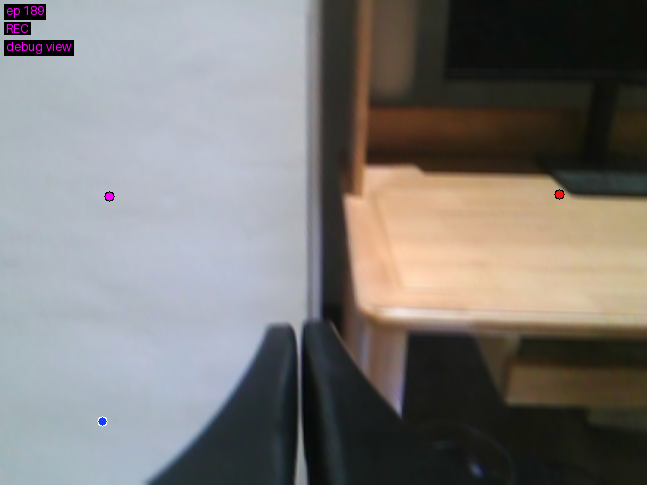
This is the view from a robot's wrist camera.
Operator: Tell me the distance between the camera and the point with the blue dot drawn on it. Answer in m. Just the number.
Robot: 0.986
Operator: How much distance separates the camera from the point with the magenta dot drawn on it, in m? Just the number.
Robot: 0.814
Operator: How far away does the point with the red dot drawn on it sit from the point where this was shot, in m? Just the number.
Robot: 0.845
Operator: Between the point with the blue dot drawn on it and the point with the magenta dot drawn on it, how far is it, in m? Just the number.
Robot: 0.413
